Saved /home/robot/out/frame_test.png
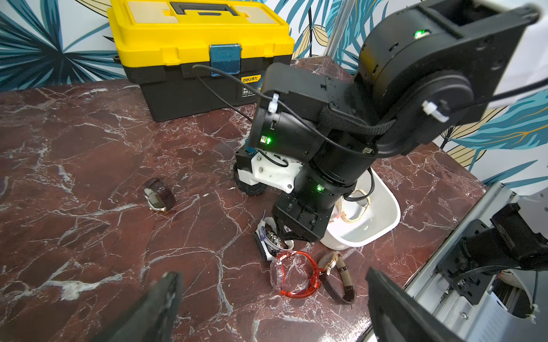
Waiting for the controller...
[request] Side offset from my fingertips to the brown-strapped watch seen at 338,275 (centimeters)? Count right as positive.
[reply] +11.0
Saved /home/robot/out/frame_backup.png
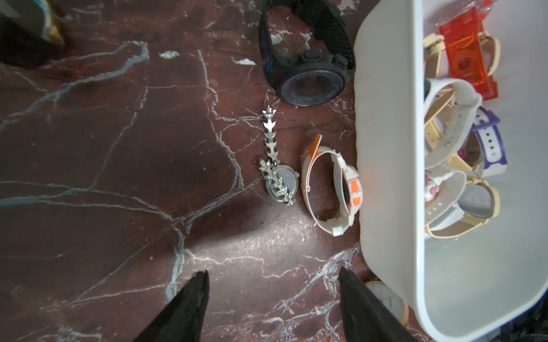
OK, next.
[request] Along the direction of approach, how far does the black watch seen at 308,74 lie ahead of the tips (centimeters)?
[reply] 6.2
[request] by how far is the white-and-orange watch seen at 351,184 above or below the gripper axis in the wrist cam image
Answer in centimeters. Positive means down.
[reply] -1.9
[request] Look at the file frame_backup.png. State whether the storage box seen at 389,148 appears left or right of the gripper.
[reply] right
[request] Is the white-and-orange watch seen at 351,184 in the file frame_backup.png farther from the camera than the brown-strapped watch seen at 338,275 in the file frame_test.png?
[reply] no
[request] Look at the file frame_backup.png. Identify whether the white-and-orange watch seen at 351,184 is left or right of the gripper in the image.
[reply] right
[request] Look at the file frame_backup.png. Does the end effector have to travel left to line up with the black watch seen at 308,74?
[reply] no
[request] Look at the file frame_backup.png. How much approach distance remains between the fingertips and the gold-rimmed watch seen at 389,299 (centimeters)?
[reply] 3.8
